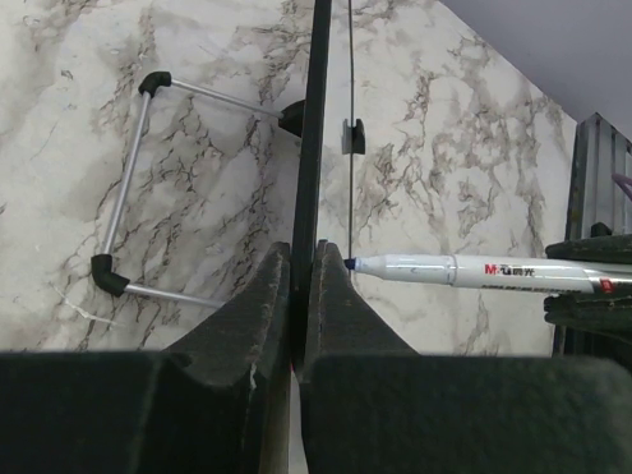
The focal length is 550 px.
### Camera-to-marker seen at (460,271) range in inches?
6.3 in

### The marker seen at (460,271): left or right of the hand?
Right

